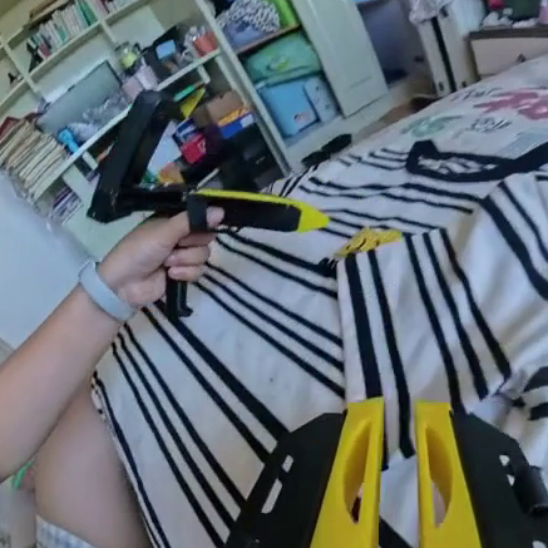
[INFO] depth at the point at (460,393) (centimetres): 19.2
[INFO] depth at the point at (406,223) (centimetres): 36.5
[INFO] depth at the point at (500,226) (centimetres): 28.2
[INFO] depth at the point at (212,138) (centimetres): 218.1
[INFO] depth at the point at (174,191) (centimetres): 30.2
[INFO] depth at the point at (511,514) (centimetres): 4.9
